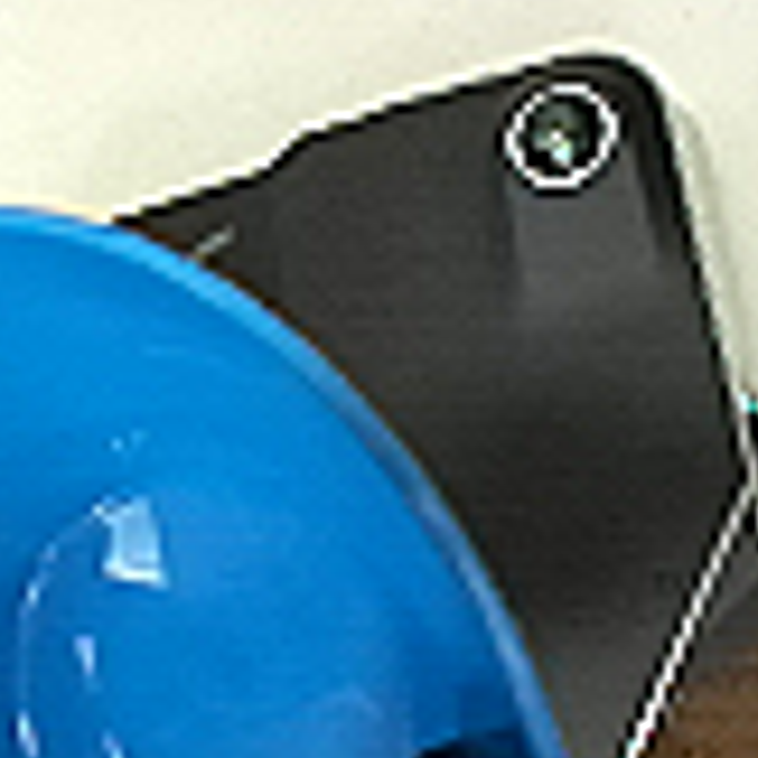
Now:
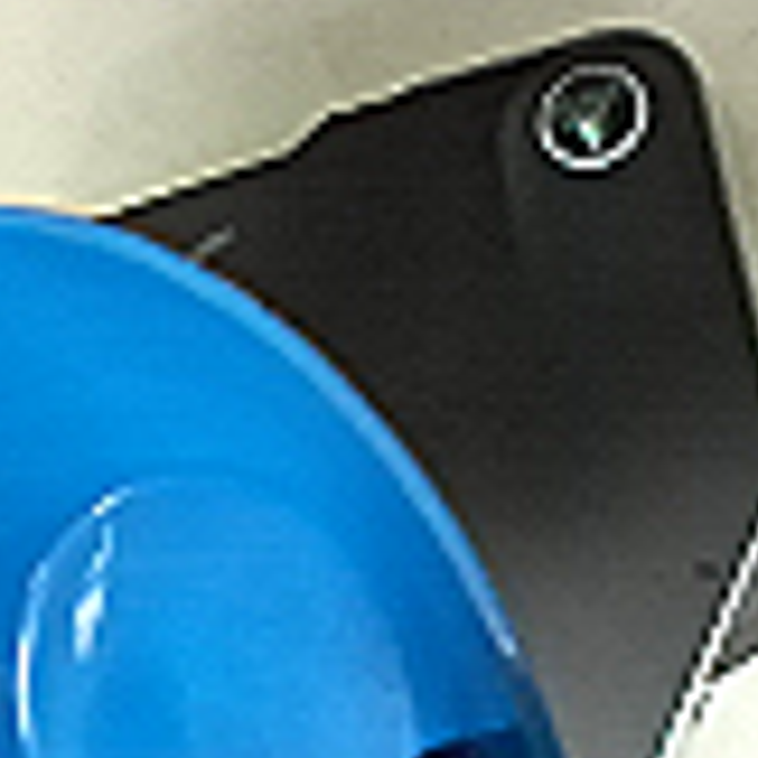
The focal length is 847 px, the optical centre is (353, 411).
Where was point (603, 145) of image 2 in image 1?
[572, 163]
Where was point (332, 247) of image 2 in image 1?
[308, 262]
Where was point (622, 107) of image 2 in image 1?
[587, 127]
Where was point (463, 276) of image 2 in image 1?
[436, 290]
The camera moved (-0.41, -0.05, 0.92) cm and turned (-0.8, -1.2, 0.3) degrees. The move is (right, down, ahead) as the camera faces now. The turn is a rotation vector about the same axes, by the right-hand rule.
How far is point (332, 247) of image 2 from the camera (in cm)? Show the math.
Same point in image 1: (308, 262)
Lens distortion: small
With the camera's turn undone = (308, 262) rotated by (0.8, 1.2, -0.3) degrees = (325, 250)
Parallax in x = 325 - 332 = -7 px, too small to triangulate
Estimated depth: about 47.8 cm
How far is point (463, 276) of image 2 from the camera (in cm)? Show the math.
Same point in image 1: (436, 290)
Lens distortion: small
With the camera's turn undone = (436, 290) rotated by (0.8, 1.2, -0.3) degrees = (453, 277)
Parallax in x = 453 - 463 = -10 px
Pixels from centre = 453 - 353 = 100 px
Depth = (focal length * move right - pixels from centre * move ahead) / parallax = (847 * (-0.41) - 100 * 0.92) / (-10) = (-347.27 - 92) / (-10) = -439.27 / (-10) = 43.9 cm
